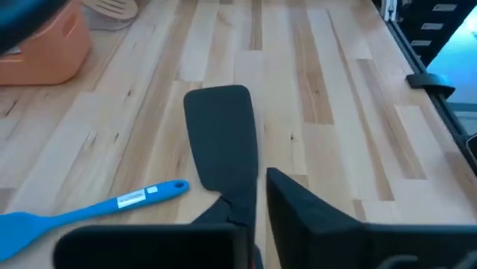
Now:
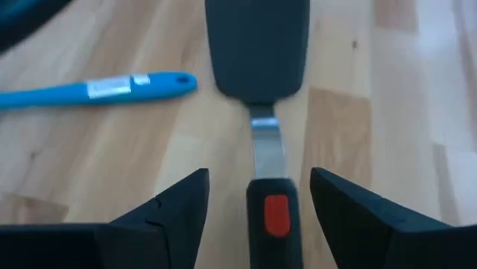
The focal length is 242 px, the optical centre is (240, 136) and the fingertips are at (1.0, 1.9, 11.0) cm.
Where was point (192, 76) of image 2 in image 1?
[185, 181]
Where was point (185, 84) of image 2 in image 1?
[181, 188]
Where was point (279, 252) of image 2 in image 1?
out of view
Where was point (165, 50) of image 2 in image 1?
[165, 164]
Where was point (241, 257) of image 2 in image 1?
out of view
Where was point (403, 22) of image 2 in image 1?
[323, 118]
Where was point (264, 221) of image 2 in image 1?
out of view
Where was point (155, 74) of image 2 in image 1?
[160, 184]
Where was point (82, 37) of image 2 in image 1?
[107, 164]
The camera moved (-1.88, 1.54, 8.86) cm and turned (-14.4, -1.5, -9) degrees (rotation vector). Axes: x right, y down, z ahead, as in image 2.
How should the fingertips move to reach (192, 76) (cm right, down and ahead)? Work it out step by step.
Same point in image 1: (185, 181)
Lens distortion: small
With the camera's turn undone = (185, 181) rotated by (14.4, 1.5, 9) degrees = (191, 111)
Shift in y = 111 − 76 = 35 px
Pixels from centre = 111 − 136 = -25 px
Depth = (focal length × move down − pixels from centre × move ahead) ÷ shift = (242 × 1.54 − (-25) × 8.86) ÷ 35 = (372.68 − (-221.5)) ÷ 35 = 594.18 ÷ 35 = 17.0 cm
Right of the camera = (x − centre x) × depth ÷ focal length = (192 − 240) × 17.0 ÷ 242 = -3.4 cm
Down from the camera = (y − centre y) × depth ÷ focal length = (76 − 136) × 17.0 ÷ 242 = -4.2 cm
Offset = (right, down, depth) − fingertips = (-3.4, -4.2, 17.0) − (1.0, 1.9, 11.0) = (-4.4, -6.1, 6.0) cm
Between the fingers? no
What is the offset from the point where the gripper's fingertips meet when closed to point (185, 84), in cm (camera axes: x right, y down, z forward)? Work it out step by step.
Same point in image 1: (181, 188)
Lens distortion: small
With the camera's turn undone = (181, 188) rotated by (14.4, 1.5, 9) degrees = (186, 117)
Shift in y = 117 − 84 = 33 px
Pixels from centre = 117 − 136 = -19 px
Depth = (focal length × move down − pixels from centre × move ahead) ÷ shift = (242 × 1.54 − (-19) × 8.86) ÷ 33 = (372.68 − (-168.34)) ÷ 33 = 541.02 ÷ 33 = 16.4 cm
Right of the camera = (x − centre x) × depth ÷ focal length = (185 − 240) × 16.4 ÷ 242 = -3.7 cm
Down from the camera = (y − centre y) × depth ÷ focal length = (84 − 136) × 16.4 ÷ 242 = -3.5 cm
Offset = (right, down, depth) − fingertips = (-3.7, -3.5, 16.4) − (1.0, 1.9, 11.0) = (-4.7, -5.4, 5.4) cm
Between the fingers? no
